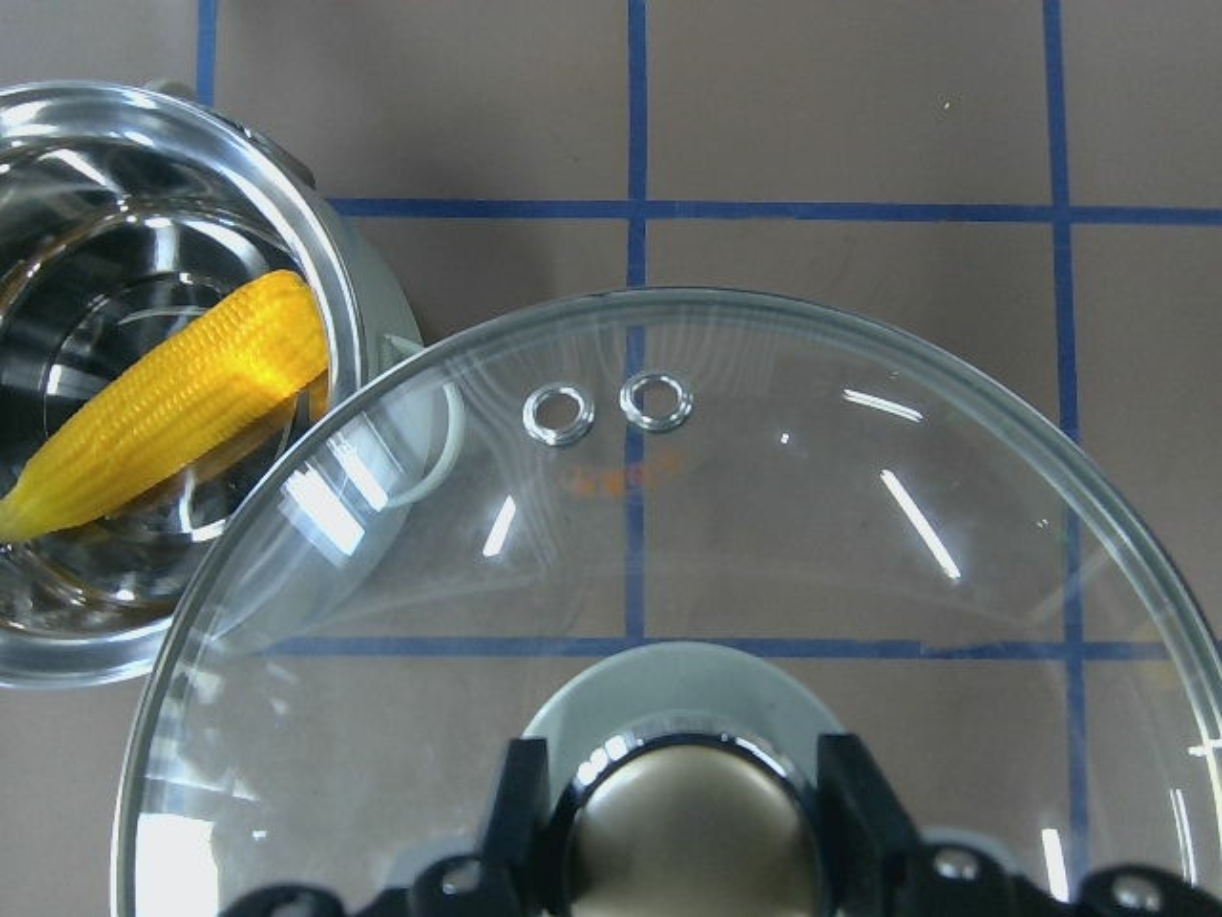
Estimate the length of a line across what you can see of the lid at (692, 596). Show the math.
Physical size ~ 23.4 cm
Edges: (179, 607), (1182, 586)
Size in the image = sqrt((1182 - 179)**2 + (607 - 586)**2) = 1003 px
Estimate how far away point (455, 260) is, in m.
0.481
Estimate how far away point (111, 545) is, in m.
0.417
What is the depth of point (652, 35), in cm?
49.0
